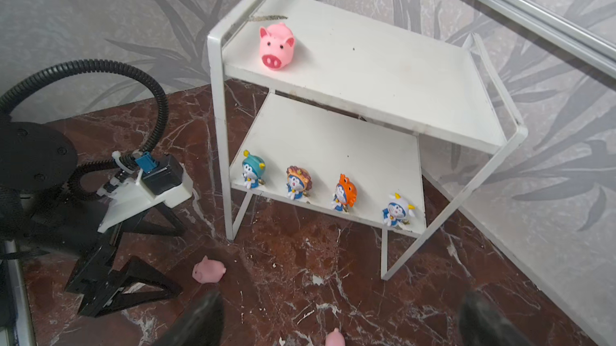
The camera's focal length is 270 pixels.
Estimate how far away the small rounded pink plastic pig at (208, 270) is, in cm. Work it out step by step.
True size ≈ 4.5 cm
Edges: (194, 264), (221, 277)
Apparent size = √((221 − 194)² + (277 − 264)²) = 30 px
Depth = focal length × true size / apparent size = 270 × 4.5 / 30 = 40.5 cm
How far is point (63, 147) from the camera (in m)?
0.239
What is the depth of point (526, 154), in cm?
54.8
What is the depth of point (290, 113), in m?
0.485
